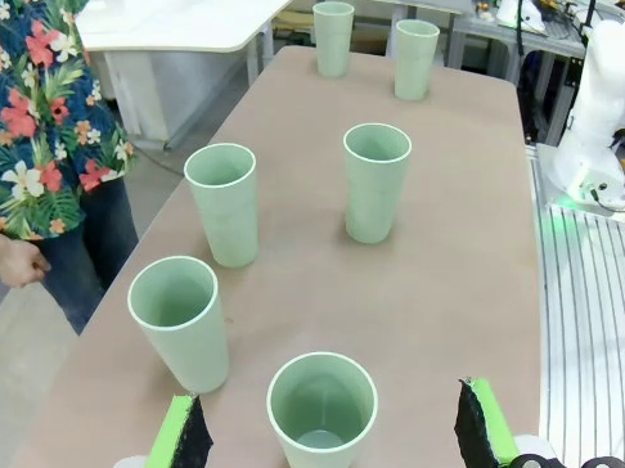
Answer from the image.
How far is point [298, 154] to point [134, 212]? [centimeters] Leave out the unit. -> 147.4
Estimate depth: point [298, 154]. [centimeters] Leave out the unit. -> 83.7
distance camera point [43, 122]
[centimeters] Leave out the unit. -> 68.4
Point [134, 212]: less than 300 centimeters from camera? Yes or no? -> yes
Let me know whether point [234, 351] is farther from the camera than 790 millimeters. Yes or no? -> no
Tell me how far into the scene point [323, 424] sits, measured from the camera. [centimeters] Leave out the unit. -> 46.9
